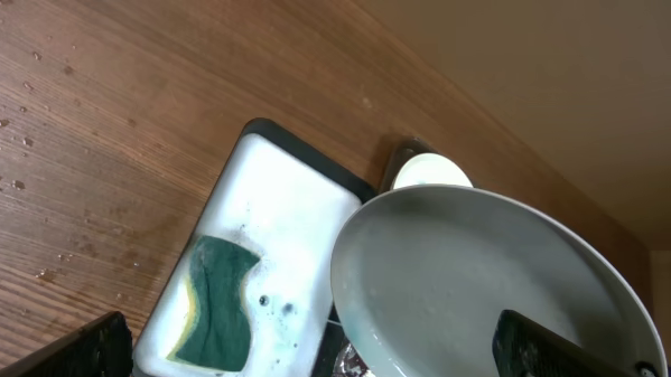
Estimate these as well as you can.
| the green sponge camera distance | 34.8 cm |
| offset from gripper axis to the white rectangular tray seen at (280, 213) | left 3.6 cm / down 11.7 cm |
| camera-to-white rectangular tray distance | 40.5 cm |
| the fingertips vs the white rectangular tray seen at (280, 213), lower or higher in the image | lower |
